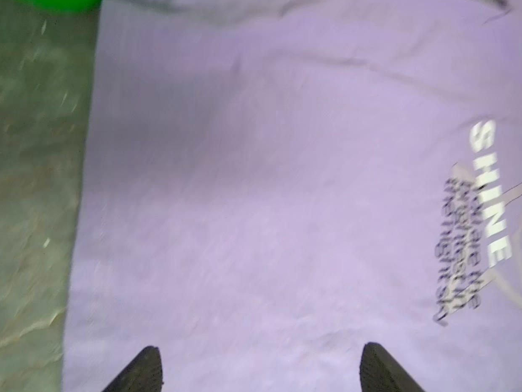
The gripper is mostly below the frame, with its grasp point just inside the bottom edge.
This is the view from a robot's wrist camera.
move to the lavender t-shirt at <351, 154> in tool frame - 7.8 cm to the right, then 1.5 cm up, then 17.1 cm forward
